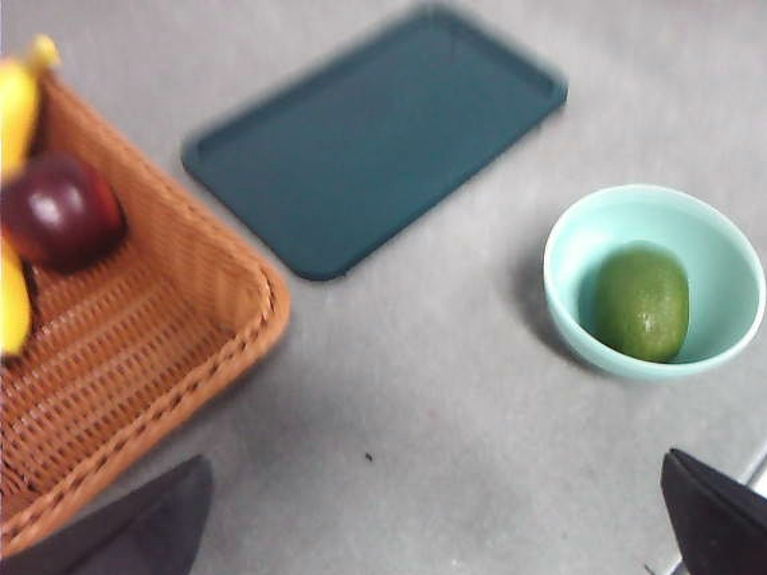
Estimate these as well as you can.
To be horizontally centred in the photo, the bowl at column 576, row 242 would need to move left.
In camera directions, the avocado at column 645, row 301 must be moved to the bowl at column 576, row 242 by 2 cm to the left, 4 cm up and 6 cm forward.
